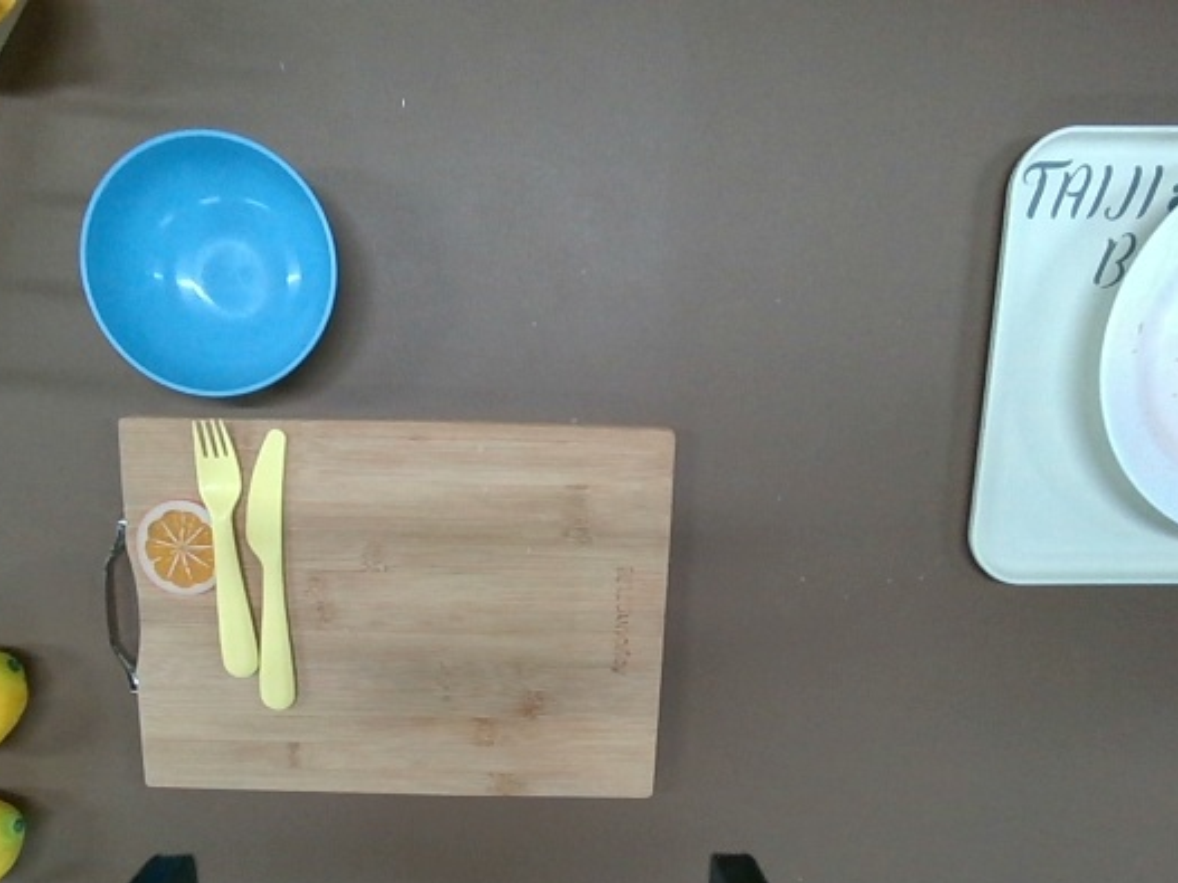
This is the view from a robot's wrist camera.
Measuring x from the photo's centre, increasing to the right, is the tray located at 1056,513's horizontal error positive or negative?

Positive.

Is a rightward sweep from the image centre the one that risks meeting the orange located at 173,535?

No.

